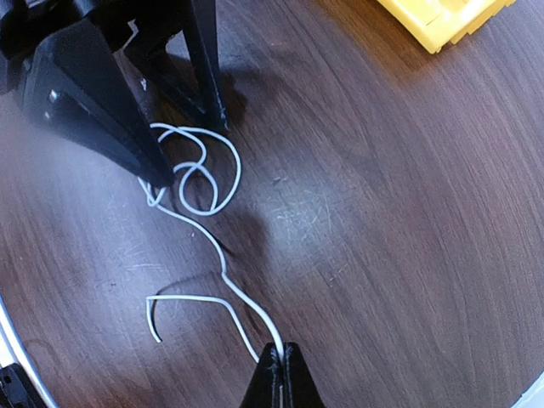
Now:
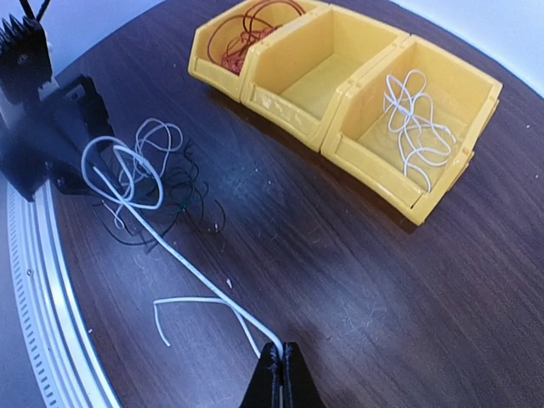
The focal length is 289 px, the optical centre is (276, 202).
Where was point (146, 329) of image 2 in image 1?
[29, 155]
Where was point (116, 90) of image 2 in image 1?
out of view
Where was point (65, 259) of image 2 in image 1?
out of view
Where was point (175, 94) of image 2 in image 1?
out of view
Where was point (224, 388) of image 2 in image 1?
[111, 245]
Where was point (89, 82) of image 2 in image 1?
moved
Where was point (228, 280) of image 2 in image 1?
[144, 82]
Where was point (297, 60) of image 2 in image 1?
out of view
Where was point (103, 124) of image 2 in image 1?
moved
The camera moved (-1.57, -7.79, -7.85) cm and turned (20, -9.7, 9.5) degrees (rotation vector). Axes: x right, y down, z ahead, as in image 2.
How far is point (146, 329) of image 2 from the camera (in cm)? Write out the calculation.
Match in image 1: (29, 155)
Lens distortion: too large to triangulate
Depth by eye: about 25.7 cm
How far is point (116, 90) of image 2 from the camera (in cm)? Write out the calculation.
Match in image 1: out of view, so can't triangulate
Depth by eye: about 44.4 cm
